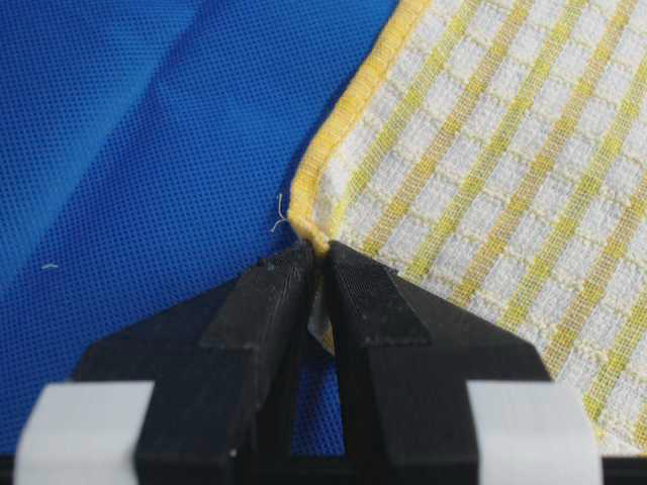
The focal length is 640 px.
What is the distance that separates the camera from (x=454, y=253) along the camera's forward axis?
0.555 feet

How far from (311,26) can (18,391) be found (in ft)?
0.383

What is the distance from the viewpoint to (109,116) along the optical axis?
16.4 cm

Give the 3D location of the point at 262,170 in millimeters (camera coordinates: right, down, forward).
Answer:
(-12, -17, 161)

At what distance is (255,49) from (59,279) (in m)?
0.077

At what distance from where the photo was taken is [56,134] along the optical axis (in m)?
0.161

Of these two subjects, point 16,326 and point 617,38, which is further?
point 617,38

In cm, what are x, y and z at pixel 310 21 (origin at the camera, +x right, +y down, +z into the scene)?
(0.0, -5.8, 17.2)

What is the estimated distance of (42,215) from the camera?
6.18 inches

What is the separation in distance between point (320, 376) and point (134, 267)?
5.4 cm

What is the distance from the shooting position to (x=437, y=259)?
169mm

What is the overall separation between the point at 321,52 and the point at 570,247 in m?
0.084

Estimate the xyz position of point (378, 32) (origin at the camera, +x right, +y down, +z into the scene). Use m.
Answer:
(0.019, -0.058, 0.182)

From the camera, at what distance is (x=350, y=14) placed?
0.573 ft

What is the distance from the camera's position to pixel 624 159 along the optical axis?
0.574 feet

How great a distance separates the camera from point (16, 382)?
14.8 cm

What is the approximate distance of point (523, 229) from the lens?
17.1 centimetres

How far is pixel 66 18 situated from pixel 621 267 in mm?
161

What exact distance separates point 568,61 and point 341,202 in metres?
0.077
